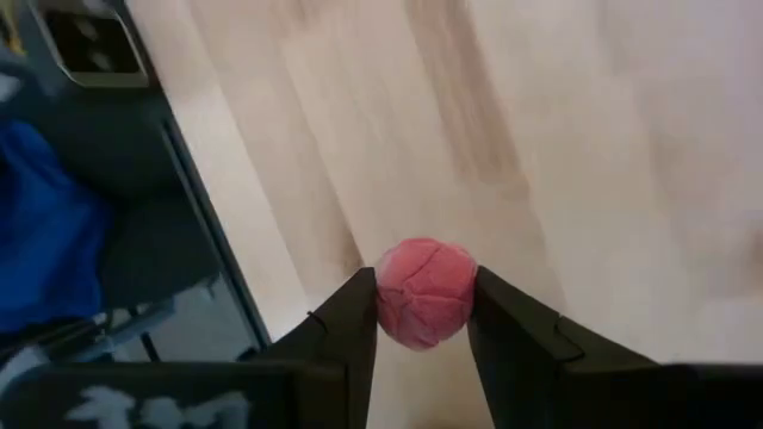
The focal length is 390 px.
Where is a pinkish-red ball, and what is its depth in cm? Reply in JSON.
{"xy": [425, 268], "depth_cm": 9.3}
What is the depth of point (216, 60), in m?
0.214
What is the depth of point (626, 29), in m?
0.139
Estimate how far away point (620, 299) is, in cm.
16.5
